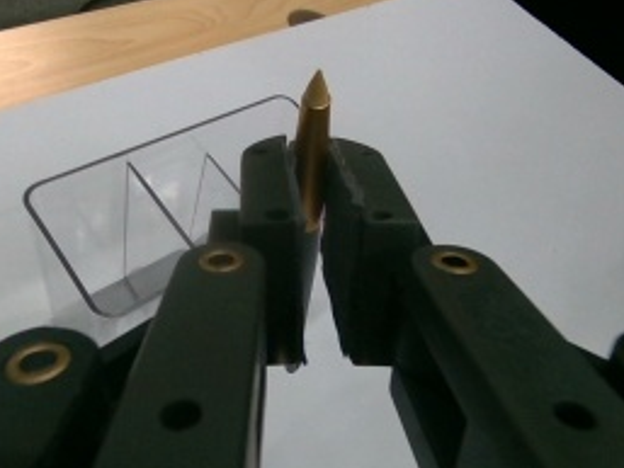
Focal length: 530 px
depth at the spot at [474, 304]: 70 millimeters
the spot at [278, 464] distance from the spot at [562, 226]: 288 millimeters
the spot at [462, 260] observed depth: 80 millimeters
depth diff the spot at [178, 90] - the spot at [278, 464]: 127 millimeters
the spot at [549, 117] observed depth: 500 millimeters
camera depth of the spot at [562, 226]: 416 millimeters
